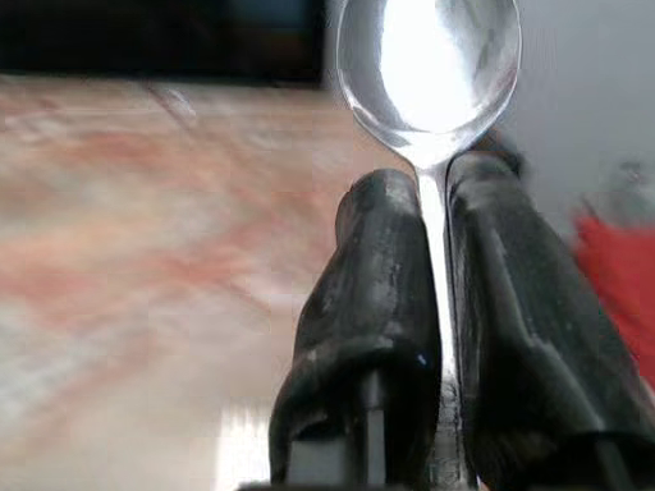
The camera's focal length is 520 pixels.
In the real scene, pixel x=42, y=187 and pixel x=5, y=160 are separated by 8 cm, point to point.
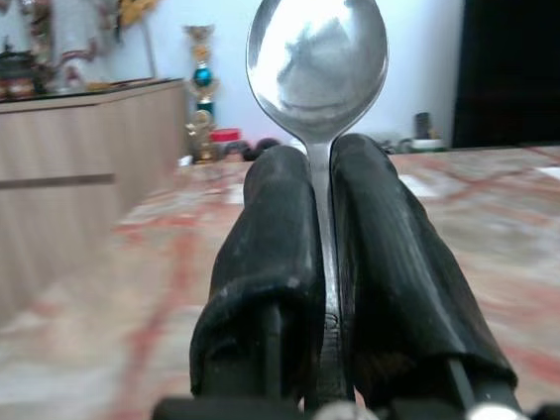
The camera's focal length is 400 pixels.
In the real scene, pixel x=6, y=98 and pixel x=63, y=197 are separated by 25 cm, point to point.
